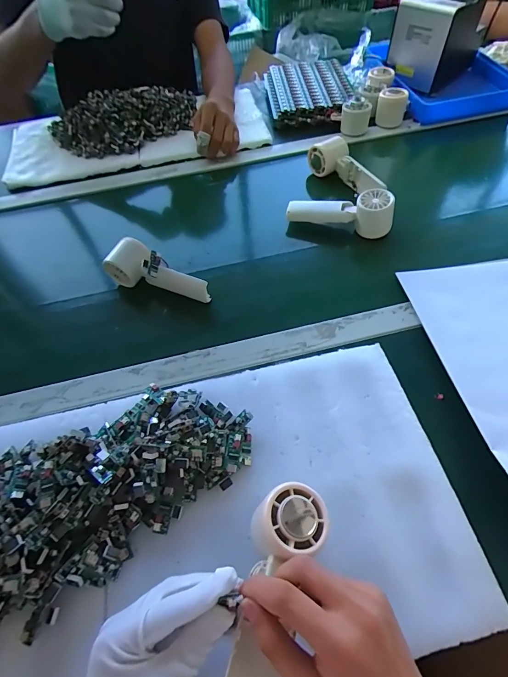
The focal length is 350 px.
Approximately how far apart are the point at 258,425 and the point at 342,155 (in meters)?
0.513

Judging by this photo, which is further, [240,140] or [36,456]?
[240,140]

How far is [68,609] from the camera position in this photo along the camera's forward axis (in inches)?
11.83

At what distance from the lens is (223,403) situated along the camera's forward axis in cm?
38.8

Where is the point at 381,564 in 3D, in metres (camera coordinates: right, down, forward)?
(0.112, 0.198, 0.308)

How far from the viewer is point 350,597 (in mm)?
225

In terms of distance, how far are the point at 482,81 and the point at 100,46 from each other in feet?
2.783

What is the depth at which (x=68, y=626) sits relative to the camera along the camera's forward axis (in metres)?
0.298

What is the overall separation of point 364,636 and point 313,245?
1.594ft

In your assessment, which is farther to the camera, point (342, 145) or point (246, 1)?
point (246, 1)

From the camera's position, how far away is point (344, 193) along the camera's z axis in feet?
2.224

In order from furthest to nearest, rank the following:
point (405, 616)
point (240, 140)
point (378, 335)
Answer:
point (240, 140) → point (378, 335) → point (405, 616)

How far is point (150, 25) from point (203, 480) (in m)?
0.976

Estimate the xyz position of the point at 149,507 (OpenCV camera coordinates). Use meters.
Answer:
(-0.099, 0.159, 0.331)

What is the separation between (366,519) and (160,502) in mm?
194

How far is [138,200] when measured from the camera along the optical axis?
1018mm

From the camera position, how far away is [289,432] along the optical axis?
37.3 cm

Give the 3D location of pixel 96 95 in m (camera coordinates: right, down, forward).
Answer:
(-0.311, -0.480, 0.694)

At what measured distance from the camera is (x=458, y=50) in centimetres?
75.9

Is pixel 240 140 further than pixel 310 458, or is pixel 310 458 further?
pixel 240 140

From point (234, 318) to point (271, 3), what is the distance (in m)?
2.256

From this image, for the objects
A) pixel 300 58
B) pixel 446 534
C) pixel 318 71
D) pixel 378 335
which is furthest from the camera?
pixel 300 58

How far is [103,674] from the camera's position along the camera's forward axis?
0.746ft
